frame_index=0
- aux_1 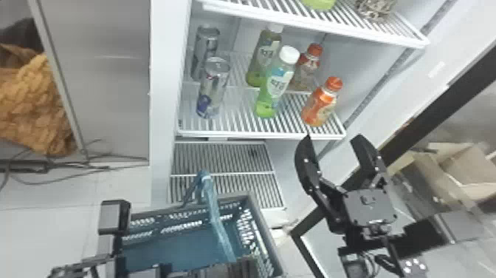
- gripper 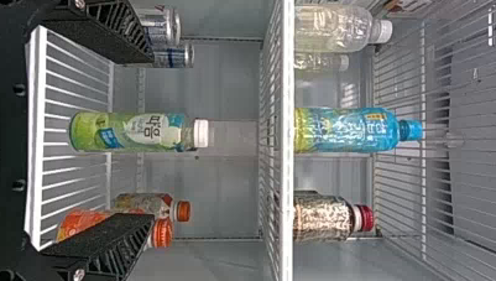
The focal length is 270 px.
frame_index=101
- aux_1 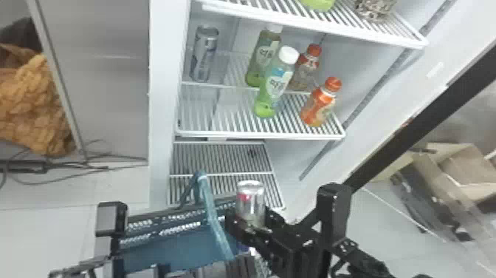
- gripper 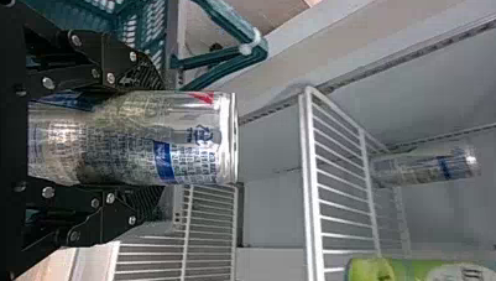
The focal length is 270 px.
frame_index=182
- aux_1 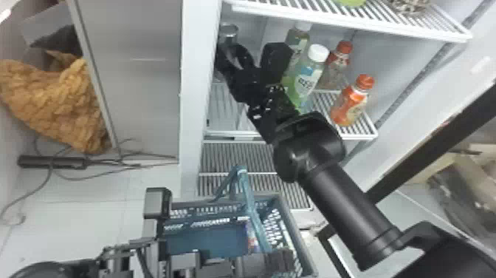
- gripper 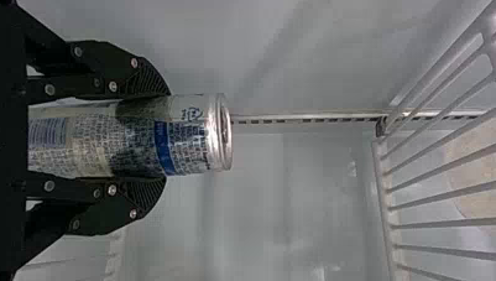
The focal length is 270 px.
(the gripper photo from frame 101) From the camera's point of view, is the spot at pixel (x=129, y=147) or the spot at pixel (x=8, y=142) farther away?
The spot at pixel (x=129, y=147)
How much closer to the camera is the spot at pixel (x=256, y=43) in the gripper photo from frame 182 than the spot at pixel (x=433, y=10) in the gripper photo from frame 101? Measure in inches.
1.9 inches
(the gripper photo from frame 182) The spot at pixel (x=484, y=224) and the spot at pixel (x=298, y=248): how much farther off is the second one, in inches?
5.9 inches
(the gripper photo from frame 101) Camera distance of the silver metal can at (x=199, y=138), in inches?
5.3 inches
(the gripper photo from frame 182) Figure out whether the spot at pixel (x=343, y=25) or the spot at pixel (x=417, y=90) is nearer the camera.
The spot at pixel (x=343, y=25)
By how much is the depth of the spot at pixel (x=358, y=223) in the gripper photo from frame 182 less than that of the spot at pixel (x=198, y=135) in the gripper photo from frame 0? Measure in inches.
3.4 inches
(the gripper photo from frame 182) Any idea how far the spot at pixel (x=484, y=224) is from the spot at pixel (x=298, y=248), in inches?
7.1 inches
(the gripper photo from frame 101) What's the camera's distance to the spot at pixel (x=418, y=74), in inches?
12.3 inches
